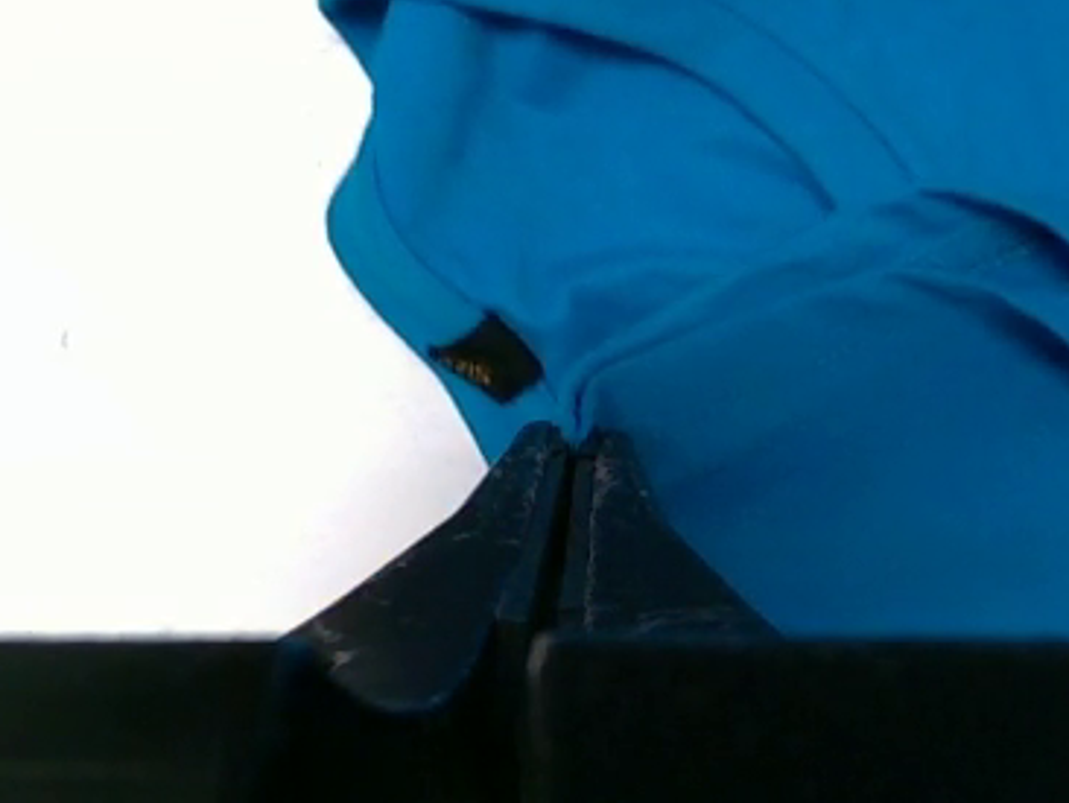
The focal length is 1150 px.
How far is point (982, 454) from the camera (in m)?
0.207
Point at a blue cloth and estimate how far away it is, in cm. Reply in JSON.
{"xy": [974, 65], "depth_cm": 21.6}
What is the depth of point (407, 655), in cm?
7.6
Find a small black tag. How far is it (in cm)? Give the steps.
Location: (495, 357)
Endpoints: (465, 337), (521, 393)
Size in pixels = sqrt((521 - 465)^2 + (393 - 337)^2) = 79 px
True size: about 1.5 cm
Depth = focal length * true size / size in pixels = 1150 * 1.5 / 79 = 21.8 cm
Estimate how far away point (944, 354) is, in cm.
20.3
